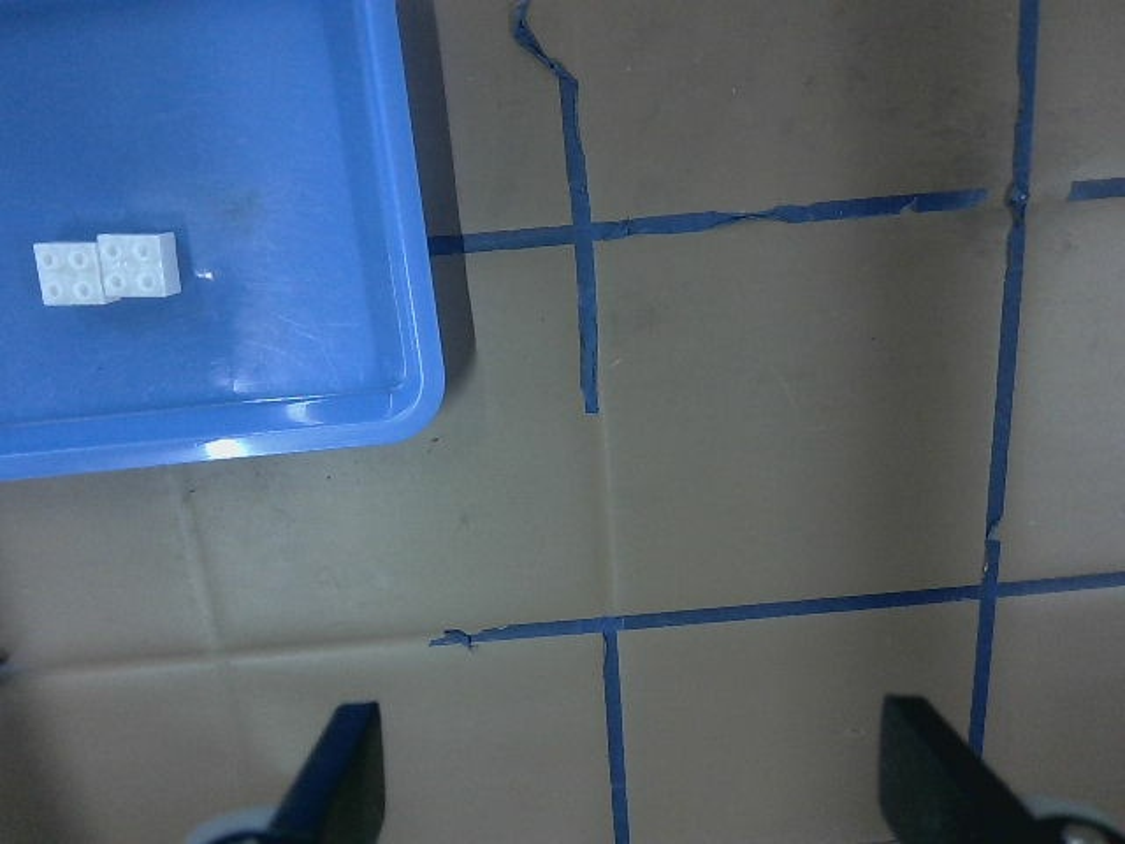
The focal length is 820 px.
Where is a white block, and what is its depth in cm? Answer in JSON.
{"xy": [137, 262], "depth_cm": 42.1}
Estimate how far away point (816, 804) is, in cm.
55.1
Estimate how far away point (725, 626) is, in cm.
51.1
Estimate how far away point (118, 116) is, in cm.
41.9
